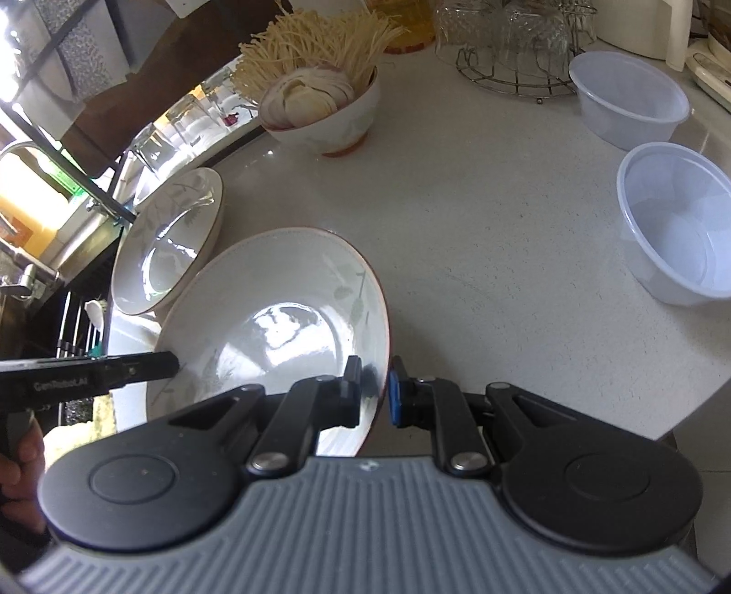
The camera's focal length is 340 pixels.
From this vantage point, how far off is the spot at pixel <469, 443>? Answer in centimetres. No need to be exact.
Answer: 6 centimetres.
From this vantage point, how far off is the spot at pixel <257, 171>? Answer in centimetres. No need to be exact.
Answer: 35 centimetres.
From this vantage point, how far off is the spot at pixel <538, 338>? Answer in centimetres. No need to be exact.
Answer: 18 centimetres.
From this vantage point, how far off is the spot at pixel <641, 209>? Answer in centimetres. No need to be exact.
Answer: 19 centimetres.
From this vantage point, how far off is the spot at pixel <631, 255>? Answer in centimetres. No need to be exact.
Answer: 17 centimetres.
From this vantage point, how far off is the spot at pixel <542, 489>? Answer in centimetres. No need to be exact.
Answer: 4 centimetres.
